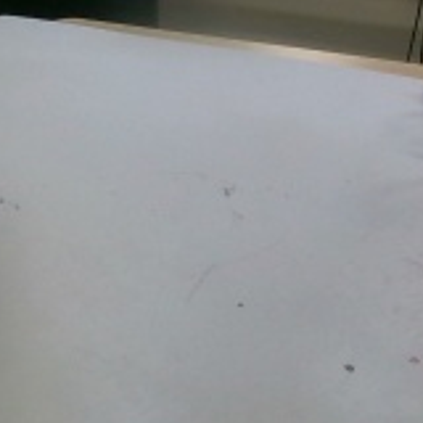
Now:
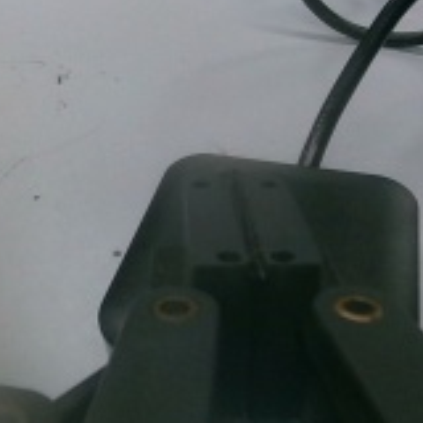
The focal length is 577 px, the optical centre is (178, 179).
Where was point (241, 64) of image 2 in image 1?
[410, 188]
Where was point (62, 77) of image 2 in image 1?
[228, 191]
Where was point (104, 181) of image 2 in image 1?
[308, 292]
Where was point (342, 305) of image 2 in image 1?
on the gripper
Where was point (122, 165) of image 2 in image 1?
[322, 277]
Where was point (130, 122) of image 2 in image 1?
[315, 236]
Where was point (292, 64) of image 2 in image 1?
out of view
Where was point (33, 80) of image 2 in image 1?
[199, 191]
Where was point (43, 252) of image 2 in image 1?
[266, 362]
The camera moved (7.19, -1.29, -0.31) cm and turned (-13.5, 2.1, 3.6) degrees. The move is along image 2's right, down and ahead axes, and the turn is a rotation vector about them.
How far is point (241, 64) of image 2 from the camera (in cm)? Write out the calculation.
Same point in image 1: (410, 188)
Lens distortion: small
With the camera's turn undone = (410, 188) rotated by (13.5, -2.1, -3.6) degrees = (387, 37)
Parallax in x = 387 - 241 = 146 px
Pixels from centre = 387 - 178 = 209 px
Depth = (focal length · move right - pixels from centre · move ahead) / parallax = (577 · 7.19 - 209 · (-0.31)) / 146 = (4148.63 - (-64.79)) / 146 = 4213.42 / 146 = 28.9 cm
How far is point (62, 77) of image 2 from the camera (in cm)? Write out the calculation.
Same point in image 1: (228, 191)
Lens distortion: small
With the camera's turn undone = (228, 191) rotated by (13.5, -2.1, -3.6) degrees = (204, 51)
Parallax in x = 204 - 62 = 142 px
Pixels from centre = 204 - 178 = 26 px
Depth = (focal length · move right - pixels from centre · move ahead) / parallax = (577 · 7.19 - 26 · (-0.31)) / 142 = (4148.63 - (-8.06)) / 142 = 4156.69 / 142 = 29.3 cm
